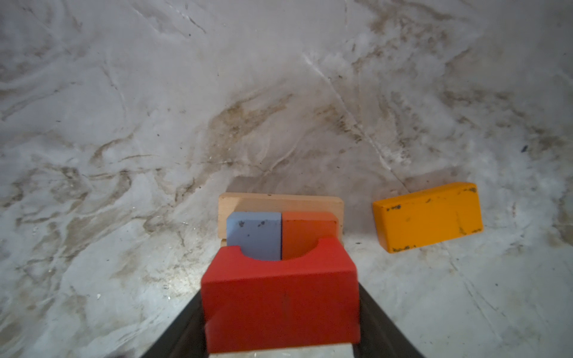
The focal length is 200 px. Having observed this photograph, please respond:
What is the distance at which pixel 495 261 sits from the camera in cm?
13.7

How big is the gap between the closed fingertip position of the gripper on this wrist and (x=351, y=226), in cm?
6.6

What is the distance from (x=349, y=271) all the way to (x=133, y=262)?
0.143 meters

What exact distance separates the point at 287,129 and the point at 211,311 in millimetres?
98

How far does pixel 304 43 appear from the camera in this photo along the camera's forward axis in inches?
4.92

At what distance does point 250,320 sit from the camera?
2.99 inches

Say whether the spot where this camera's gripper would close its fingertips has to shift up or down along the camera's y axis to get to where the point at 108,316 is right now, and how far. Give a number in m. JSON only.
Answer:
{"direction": "down", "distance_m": 0.041}

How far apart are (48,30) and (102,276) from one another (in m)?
0.151

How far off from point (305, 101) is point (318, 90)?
0.011m

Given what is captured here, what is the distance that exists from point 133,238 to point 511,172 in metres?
0.254

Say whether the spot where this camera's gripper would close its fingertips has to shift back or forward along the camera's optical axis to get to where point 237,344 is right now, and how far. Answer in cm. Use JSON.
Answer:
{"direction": "back", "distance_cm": 1.8}

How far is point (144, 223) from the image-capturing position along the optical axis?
0.135m

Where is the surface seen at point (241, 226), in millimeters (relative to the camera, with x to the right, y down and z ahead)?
(-21, 24, 104)

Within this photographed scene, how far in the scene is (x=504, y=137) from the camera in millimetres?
130

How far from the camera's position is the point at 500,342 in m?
0.142

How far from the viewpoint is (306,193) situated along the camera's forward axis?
13.3cm

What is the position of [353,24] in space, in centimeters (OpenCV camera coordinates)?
(4.4, -8.9, 12.4)

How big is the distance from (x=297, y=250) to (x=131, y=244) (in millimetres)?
114

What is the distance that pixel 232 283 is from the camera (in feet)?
0.245

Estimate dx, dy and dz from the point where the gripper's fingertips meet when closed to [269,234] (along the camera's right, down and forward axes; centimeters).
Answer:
(-0.6, -2.3, 1.0)

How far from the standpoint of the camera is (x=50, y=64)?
0.126 m

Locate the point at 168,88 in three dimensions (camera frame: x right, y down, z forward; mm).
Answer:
(-72, -53, 127)
